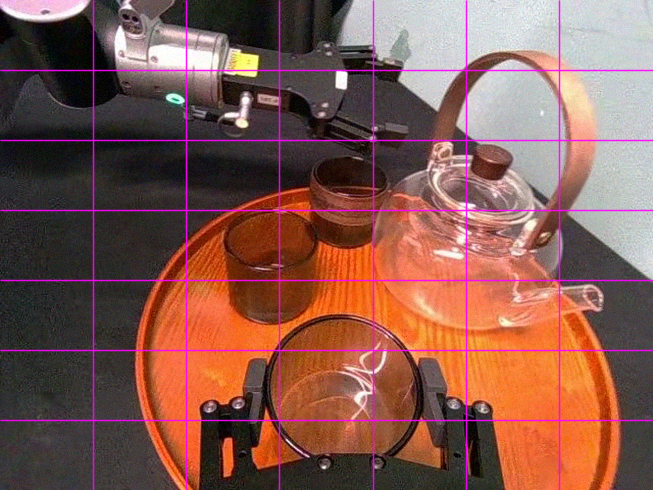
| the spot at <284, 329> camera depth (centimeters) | 30.0 |
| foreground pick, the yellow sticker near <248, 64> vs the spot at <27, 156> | yellow sticker near <248, 64> |
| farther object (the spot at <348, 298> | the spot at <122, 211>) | spot at <122, 211> |
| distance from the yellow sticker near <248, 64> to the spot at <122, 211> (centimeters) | 19.0 |
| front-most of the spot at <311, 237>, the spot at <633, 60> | spot at <311, 237> |
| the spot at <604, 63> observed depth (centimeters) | 40.1 |
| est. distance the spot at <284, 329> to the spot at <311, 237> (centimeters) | 7.2 |
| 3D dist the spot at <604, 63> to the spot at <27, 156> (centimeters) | 62.9 |
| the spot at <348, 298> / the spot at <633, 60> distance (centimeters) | 35.2 |
